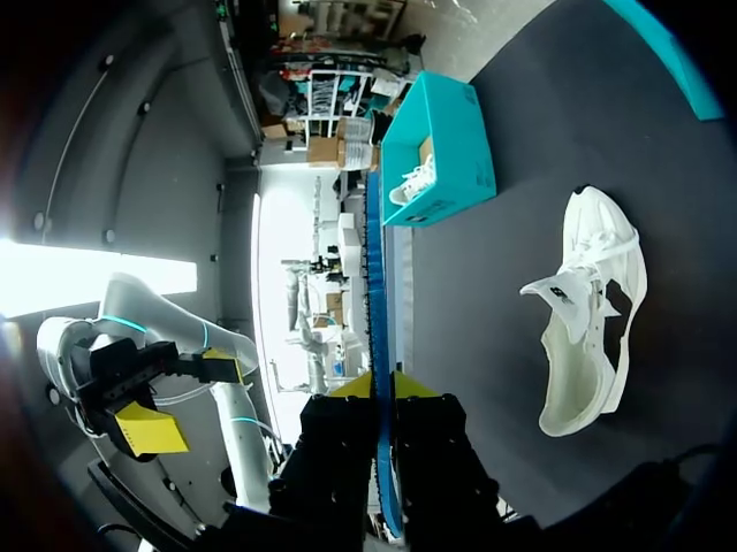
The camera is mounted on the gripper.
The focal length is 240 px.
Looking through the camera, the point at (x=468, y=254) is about 540 mm away.
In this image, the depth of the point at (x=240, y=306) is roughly 4238 mm.
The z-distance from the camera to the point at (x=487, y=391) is 459 mm.
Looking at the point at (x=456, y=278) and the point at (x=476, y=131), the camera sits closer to the point at (x=476, y=131).
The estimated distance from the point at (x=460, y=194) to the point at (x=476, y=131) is 149 mm.
